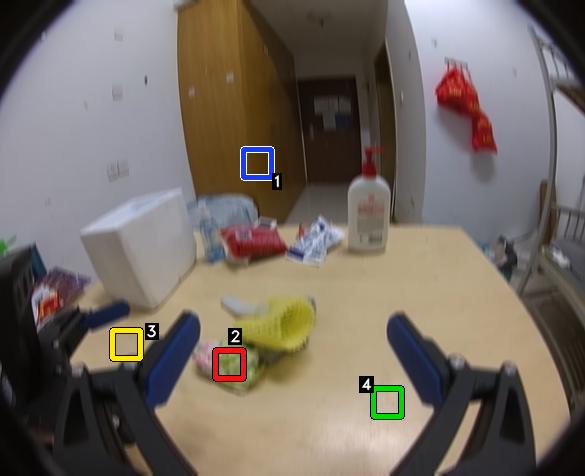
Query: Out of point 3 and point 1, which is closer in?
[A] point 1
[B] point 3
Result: [B] point 3
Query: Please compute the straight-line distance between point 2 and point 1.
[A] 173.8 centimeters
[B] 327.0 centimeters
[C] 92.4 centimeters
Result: [A] 173.8 centimeters
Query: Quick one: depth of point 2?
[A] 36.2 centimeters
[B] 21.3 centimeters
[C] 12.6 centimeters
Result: [B] 21.3 centimeters
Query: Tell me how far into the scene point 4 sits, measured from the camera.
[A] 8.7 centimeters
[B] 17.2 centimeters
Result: [B] 17.2 centimeters
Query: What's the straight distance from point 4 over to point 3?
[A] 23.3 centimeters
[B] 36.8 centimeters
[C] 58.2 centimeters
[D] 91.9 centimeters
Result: [B] 36.8 centimeters
